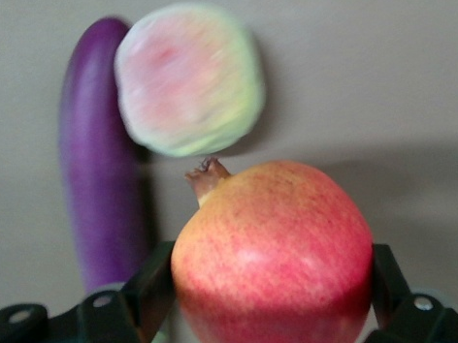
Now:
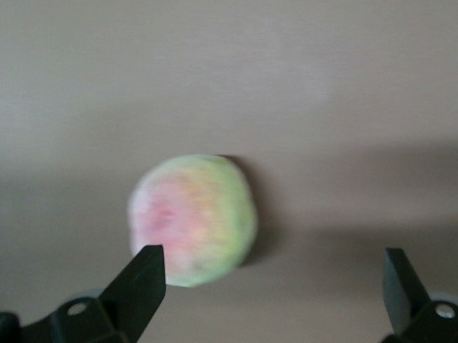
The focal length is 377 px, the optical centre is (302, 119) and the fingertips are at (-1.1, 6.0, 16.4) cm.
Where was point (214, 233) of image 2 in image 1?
[222, 79]
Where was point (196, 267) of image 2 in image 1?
[199, 118]
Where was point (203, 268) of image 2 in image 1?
[207, 121]
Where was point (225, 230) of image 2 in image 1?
[235, 78]
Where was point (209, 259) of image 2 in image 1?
[215, 109]
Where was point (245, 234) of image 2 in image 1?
[253, 95]
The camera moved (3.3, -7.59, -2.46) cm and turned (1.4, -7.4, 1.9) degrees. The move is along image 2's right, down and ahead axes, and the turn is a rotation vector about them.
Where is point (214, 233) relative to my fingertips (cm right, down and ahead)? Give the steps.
In image 1: (222, 79)
Lens distortion: small
With the camera's turn undone = (222, 79) rotated by (-1.4, 7.4, -1.9) degrees = (271, 91)
Parallax in y = 91 - 233 = -142 px
Pixels from centre = 91 - 119 = -28 px
Depth = (focal length × move down - pixels from centre × move ahead) / parallax = (377 × (-7.59) - (-28) × (-2.46)) / (-142) = (-2861.43 - 68.88) / (-142) = -2930.31 / (-142) = 20.6 cm
Right of the camera = (x - centre x) × depth / focal length = (214 - 302) × 20.6 / 377 = -4.8 cm
Down from the camera = (y - centre y) × depth / focal length = (233 - 119) × 20.6 / 377 = 6.2 cm
Offset = (right, down, depth) - fingertips = (-4.8, 6.2, 20.6) - (-1.1, 6.0, 16.4) = (-3.7, 0.2, 4.2) cm
Between the fingers? no
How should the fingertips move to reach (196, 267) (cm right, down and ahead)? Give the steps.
In image 1: (199, 118)
Lens distortion: small
With the camera's turn undone = (199, 118) rotated by (-1.4, 7.4, -1.9) degrees = (250, 130)
Parallax in y = 130 - 267 = -137 px
Pixels from centre = 130 - 119 = 11 px
Depth = (focal length × move down - pixels from centre × move ahead) / parallax = (377 × (-7.59) - 11 × (-2.46)) / (-137) = (-2861.43 - (-27.06)) / (-137) = -2834.37 / (-137) = 20.7 cm
Right of the camera = (x - centre x) × depth / focal length = (196 - 302) × 20.7 / 377 = -5.8 cm
Down from the camera = (y - centre y) × depth / focal length = (267 - 119) × 20.7 / 377 = 8.1 cm
Offset = (right, down, depth) - fingertips = (-5.8, 8.1, 20.7) - (-1.1, 6.0, 16.4) = (-4.7, 2.1, 4.3) cm
Between the fingers? no
